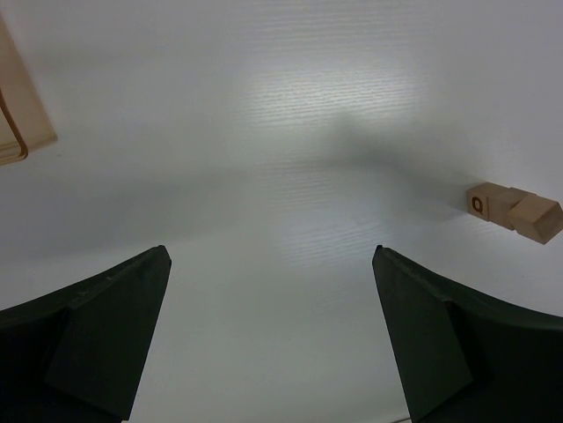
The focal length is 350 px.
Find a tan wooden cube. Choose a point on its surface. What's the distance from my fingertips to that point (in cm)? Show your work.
Where the fingertips would meet: at (269, 255), depth ≈ 14.9 cm
Tan wooden cube: at (501, 203), depth ≈ 33.7 cm
Ahead = object depth - fingertip depth = 33.7 - 14.9 = 18.8 cm
Right of the fingertips ≈ 22.0 cm
Down from the fingertips ≈ -2.7 cm
Distance = √(ahead² + right² + down²) = √(18.8² + 22.0² + (-2.7)²) = 29.1 cm
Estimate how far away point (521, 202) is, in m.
0.324
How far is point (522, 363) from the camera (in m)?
0.059
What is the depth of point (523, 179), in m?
0.393
